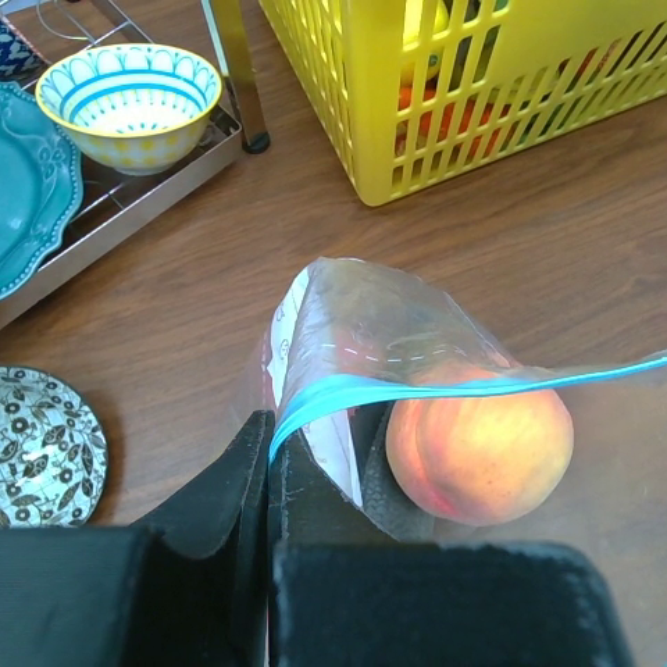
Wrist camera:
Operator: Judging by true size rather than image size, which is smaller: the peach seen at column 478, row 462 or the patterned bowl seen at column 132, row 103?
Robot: peach
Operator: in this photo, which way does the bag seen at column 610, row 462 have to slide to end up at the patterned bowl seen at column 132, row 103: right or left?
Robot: left
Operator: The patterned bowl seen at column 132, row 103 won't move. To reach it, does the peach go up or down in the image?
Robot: up
